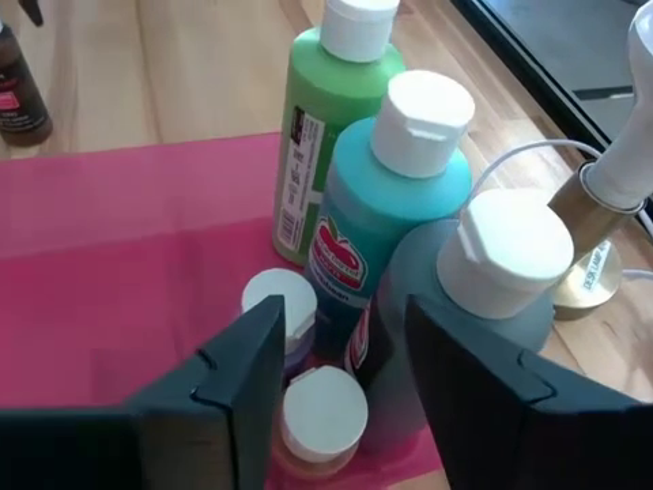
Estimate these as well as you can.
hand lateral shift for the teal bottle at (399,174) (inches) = 0.7 right
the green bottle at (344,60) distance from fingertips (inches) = 4.2
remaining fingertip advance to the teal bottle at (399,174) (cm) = 4.4
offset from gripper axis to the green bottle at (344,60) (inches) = 0.1 right; 2.4 up
